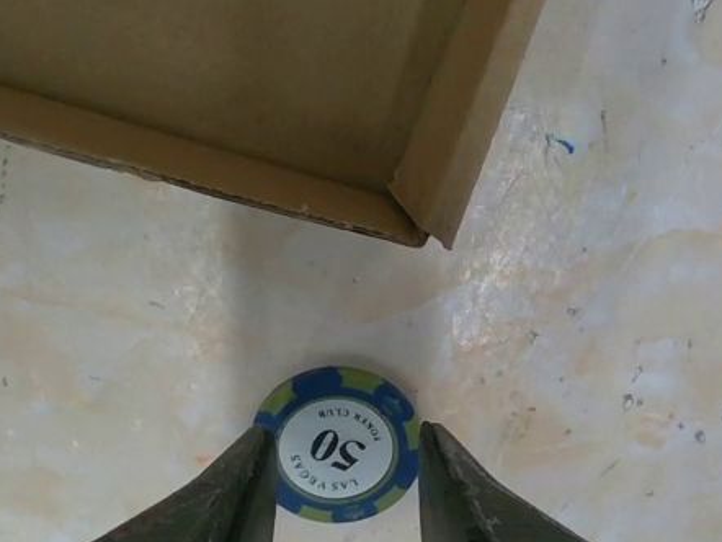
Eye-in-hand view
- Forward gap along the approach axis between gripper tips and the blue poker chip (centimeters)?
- 0.9 cm
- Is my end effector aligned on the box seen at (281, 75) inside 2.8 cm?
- no
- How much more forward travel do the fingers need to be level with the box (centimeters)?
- 4.2 cm
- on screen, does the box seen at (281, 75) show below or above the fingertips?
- above
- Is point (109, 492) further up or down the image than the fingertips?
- down
